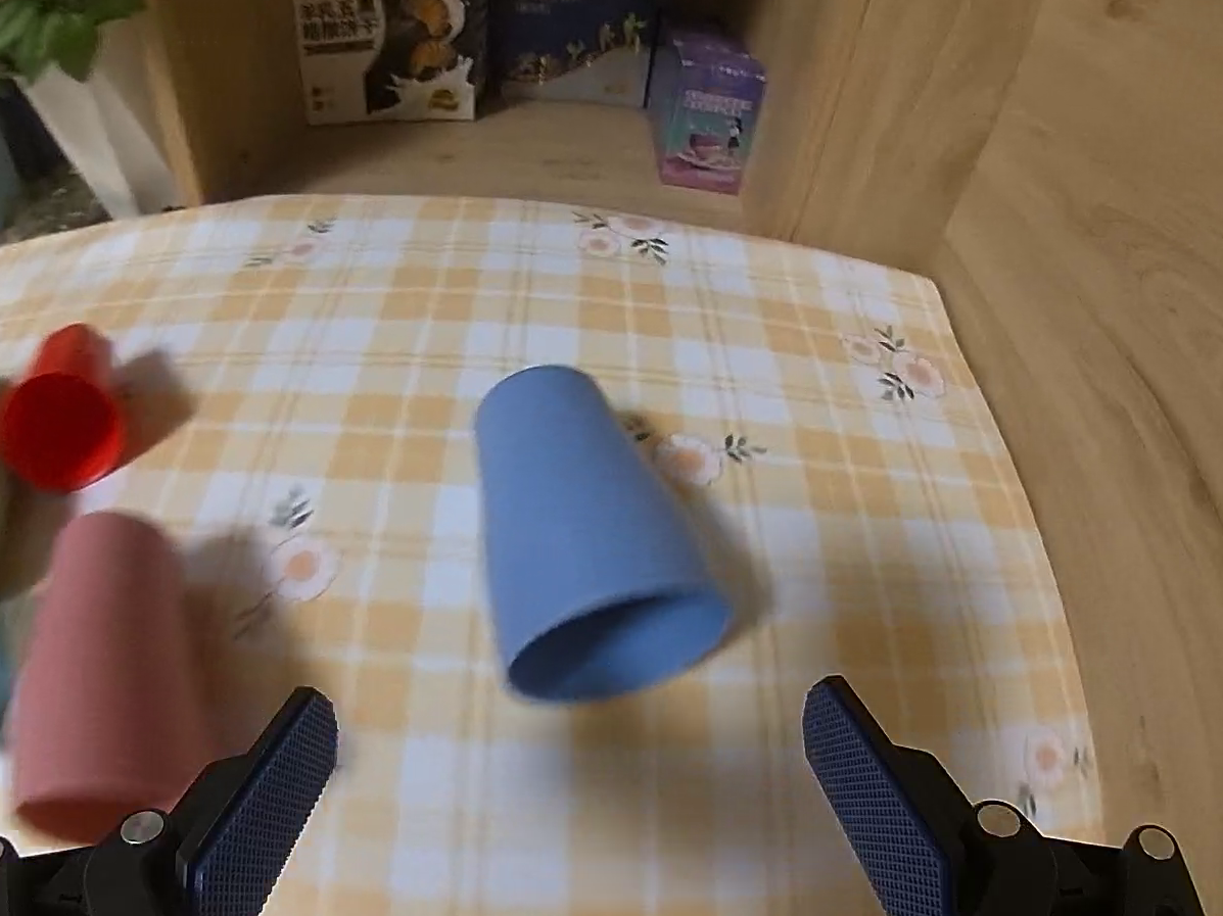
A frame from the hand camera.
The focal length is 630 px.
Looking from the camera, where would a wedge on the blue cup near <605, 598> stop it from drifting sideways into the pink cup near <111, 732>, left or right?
Left.

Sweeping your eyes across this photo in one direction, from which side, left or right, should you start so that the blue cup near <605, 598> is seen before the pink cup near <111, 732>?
Right.

